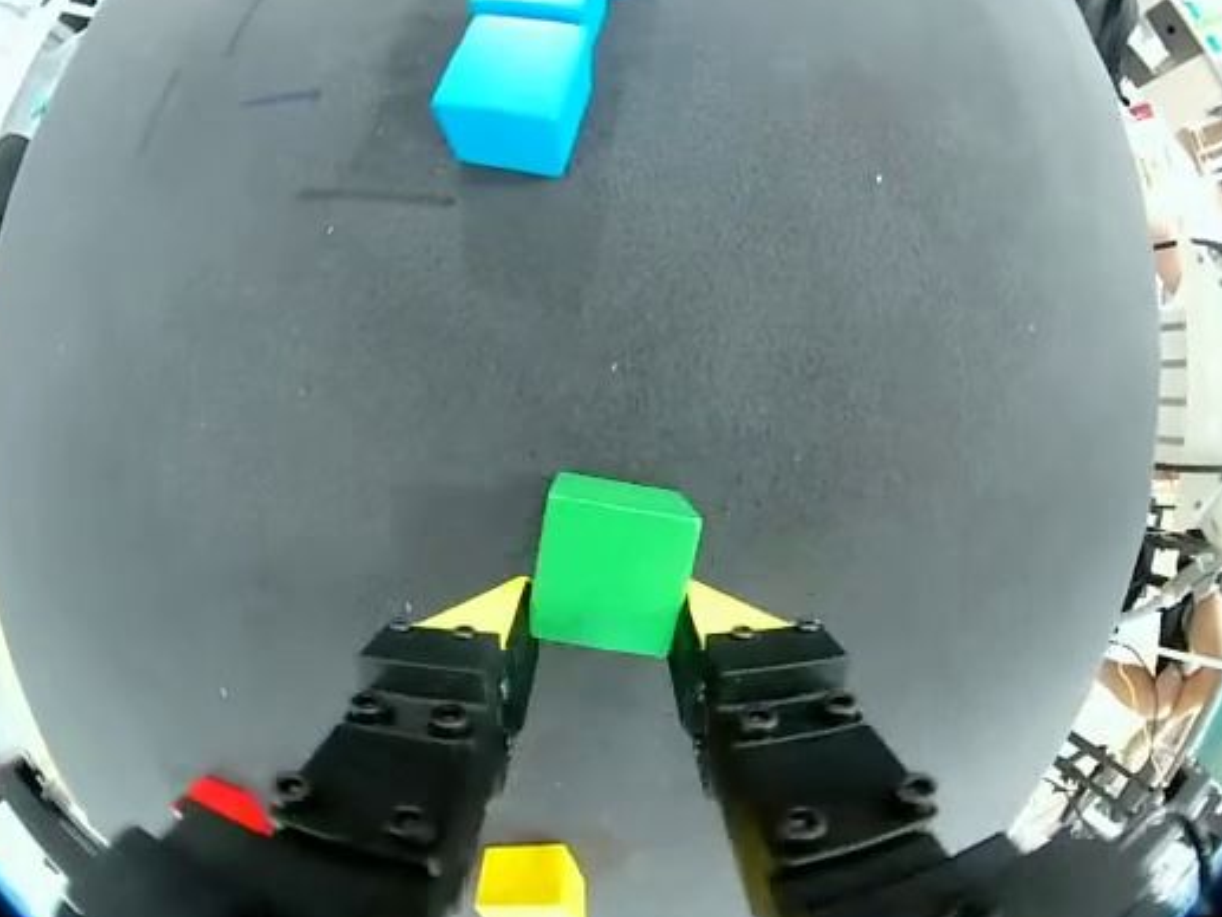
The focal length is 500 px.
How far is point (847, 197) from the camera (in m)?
0.126
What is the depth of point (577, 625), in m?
0.093
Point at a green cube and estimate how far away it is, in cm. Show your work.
Location: (618, 566)
Opposite edges: (537, 553), (689, 580)
Apparent size = √((689 − 537)² + (580 − 553)²) = 154 px
Real size ≈ 3.0 cm
Distance = focal length × real size ÷ apparent size = 500 × 3.0 ÷ 154 = 9.7 cm
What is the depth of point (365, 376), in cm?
11.9
